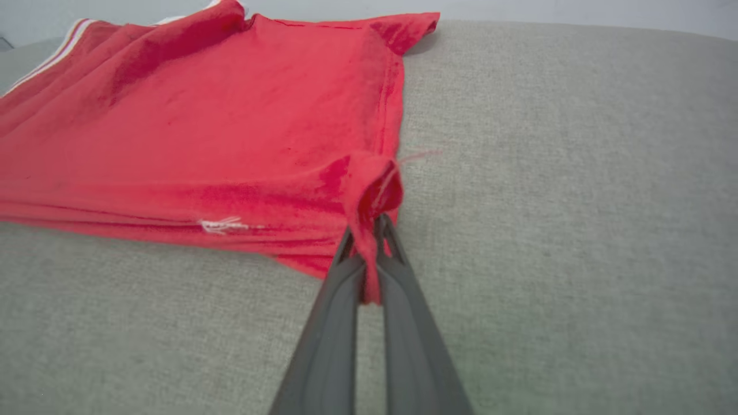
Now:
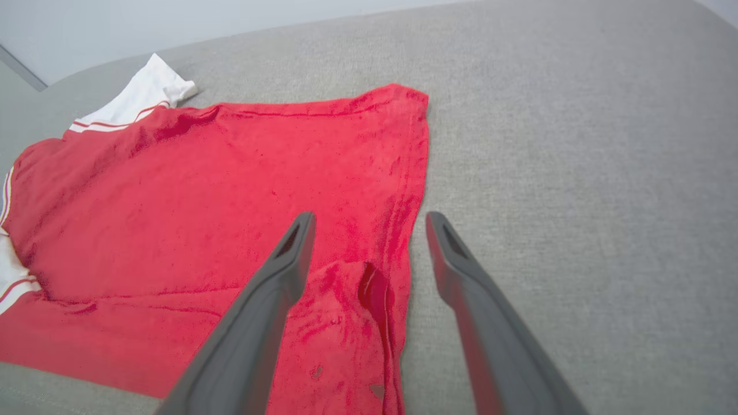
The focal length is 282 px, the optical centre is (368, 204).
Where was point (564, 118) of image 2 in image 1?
[631, 275]
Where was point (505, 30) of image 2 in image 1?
[548, 83]
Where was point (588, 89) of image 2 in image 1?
[669, 220]
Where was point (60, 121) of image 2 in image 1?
out of view
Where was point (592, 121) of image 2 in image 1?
[674, 288]
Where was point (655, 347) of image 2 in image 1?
out of view
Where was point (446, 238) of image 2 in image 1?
on the gripper
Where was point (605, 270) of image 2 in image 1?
out of view
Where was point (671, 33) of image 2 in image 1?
out of view
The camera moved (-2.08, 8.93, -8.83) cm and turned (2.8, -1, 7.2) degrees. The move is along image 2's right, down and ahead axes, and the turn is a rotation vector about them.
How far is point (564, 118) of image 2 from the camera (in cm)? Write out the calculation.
Same point in image 1: (631, 275)
Lens distortion: too large to triangulate
Depth ~ 21.2 cm
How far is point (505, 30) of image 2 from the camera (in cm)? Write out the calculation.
Same point in image 1: (548, 83)
Lens distortion: small
With the camera's turn undone = (548, 83) rotated by (-2.8, 1, -7.2) degrees = (535, 76)
Shift in y = 76 - 30 = 46 px
Pixels from centre = 76 - 204 = -128 px
Depth = (focal length * move down - pixels from centre * move ahead) / shift = (282 * 8.93 - (-128) * (-8.83)) / 46 = (2518.26 - 1130.24) / 46 = 1388.02 / 46 = 30.2 cm
